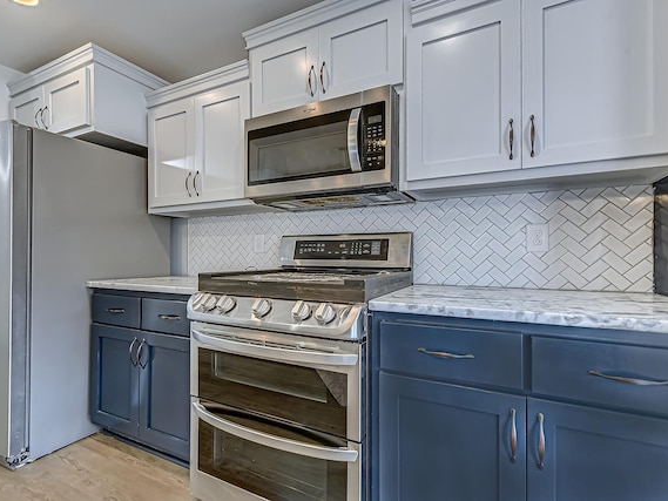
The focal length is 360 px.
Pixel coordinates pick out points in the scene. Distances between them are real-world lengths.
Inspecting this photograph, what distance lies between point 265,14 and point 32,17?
1.33 metres

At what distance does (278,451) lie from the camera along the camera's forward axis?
1424 mm

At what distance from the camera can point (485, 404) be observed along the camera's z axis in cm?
109

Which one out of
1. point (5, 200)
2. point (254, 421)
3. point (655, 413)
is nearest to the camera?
point (655, 413)

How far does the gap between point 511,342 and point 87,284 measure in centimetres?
226

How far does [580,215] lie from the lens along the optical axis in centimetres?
156

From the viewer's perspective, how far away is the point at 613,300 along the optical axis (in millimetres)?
1242

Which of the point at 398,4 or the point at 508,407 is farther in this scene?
the point at 398,4

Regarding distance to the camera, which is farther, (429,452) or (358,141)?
(358,141)

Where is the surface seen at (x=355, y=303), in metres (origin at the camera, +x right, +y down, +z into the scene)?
(0.08, 0.19, 1.28)

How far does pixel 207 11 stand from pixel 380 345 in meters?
2.00

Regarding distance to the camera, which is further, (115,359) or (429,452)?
(115,359)

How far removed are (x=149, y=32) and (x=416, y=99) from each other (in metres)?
1.73

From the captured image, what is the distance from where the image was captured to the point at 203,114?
2.26m

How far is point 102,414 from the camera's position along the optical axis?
2.10 metres

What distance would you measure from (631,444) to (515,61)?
4.31ft

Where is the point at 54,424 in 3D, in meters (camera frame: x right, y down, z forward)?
(-1.51, 0.94, 2.00)

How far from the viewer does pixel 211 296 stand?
1.61m

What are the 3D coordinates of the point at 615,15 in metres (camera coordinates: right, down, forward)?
(0.97, -0.80, 1.22)

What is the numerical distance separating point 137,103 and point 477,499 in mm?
2842

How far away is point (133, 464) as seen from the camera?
1.88 meters

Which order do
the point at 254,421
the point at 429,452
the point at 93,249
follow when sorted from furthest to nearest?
the point at 93,249 > the point at 254,421 > the point at 429,452

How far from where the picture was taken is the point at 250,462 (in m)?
1.48
